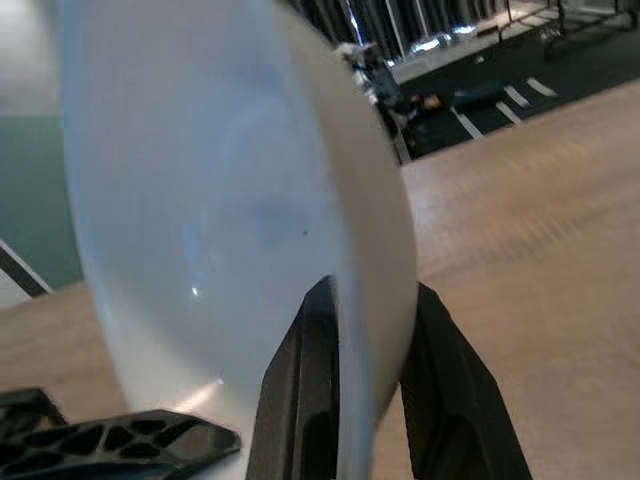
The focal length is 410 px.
Input: What's the camera-distance offset of the spot at pixel <544, 155> beyond the spot at pixel <584, 327>?
Output: I'd say 16.6 cm.
Input: Is it the case that the spot at pixel <488, 257> is closer to the camera than the spot at pixel <222, 156>?
Output: no
Input: If I drew a straight line from the spot at pixel <123, 297> to the spot at pixel <488, 257>, how long would it be?
Output: About 24.9 cm apart.
Input: Find the distance between the spot at pixel <123, 297> and the camera.
Output: Close to 18.2 cm.
Input: So how far away from us is the spot at pixel <616, 201> in this picture?
Output: Close to 29.8 cm.
